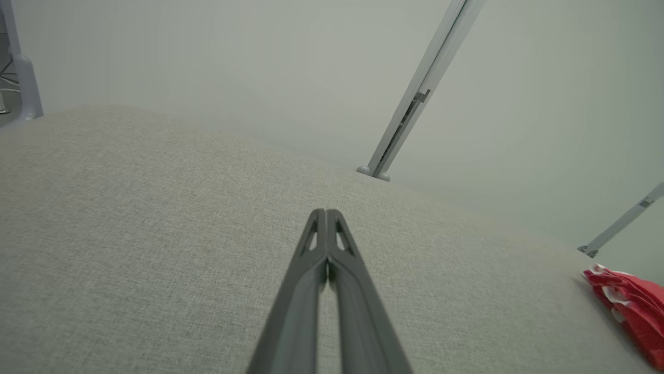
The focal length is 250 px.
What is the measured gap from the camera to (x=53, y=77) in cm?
65.2

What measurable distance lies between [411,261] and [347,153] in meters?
0.55

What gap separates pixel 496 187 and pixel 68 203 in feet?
3.35

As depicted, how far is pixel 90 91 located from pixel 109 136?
609mm

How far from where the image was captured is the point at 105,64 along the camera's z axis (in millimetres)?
640

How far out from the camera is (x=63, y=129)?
27.6 centimetres

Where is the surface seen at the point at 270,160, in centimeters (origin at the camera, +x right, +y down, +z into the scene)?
(-8.9, -5.4, 36.9)

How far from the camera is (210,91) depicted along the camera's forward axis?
68.5 centimetres

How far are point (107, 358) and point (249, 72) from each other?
0.68 meters

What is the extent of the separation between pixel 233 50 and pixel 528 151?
3.013ft

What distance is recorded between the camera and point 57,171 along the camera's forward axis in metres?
0.22

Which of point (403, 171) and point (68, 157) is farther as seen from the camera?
point (403, 171)

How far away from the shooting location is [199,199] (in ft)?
0.81

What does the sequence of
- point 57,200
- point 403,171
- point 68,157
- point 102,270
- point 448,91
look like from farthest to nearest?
1. point 403,171
2. point 448,91
3. point 68,157
4. point 57,200
5. point 102,270

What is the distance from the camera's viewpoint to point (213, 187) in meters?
0.27

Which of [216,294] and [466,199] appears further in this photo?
[466,199]

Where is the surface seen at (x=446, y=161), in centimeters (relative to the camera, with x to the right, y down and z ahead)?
(36.5, -11.6, 80.2)

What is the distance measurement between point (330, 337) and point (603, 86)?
102.6 cm

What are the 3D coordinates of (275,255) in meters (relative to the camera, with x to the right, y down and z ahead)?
(-0.048, 0.050, 0.222)

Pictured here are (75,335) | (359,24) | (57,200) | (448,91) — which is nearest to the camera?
(75,335)

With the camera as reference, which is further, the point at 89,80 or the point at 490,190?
the point at 490,190

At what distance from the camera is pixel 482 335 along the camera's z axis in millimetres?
231

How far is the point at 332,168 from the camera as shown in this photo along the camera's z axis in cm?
42.8
